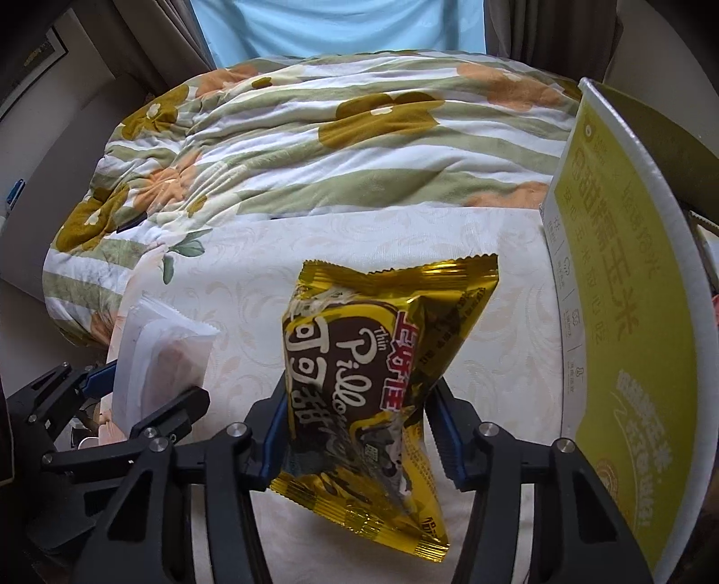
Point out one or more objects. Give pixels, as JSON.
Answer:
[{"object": "light blue curtain", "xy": [337, 27]}]

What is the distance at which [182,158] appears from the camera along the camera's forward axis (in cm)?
63.0

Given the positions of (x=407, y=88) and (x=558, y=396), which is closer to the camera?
(x=558, y=396)

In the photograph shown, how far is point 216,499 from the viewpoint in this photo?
0.045 meters

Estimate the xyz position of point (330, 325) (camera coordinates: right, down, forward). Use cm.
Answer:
(-0.9, 0.5, 7.7)

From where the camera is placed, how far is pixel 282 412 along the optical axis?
83 mm

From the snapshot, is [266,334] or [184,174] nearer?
[266,334]

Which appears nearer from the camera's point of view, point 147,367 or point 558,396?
point 147,367

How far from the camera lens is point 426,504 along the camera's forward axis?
8.3 centimetres

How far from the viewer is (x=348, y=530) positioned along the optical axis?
12.4 cm

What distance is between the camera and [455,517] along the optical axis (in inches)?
4.59

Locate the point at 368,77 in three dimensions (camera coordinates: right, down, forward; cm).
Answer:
(2.1, -61.6, 54.7)

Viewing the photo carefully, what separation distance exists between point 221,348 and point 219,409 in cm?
4.4

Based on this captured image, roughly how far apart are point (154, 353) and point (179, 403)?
27mm

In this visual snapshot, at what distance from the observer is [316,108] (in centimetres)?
53.7

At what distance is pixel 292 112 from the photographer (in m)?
0.549

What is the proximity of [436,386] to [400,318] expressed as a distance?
4.0 cm

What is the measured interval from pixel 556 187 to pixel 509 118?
0.525 m
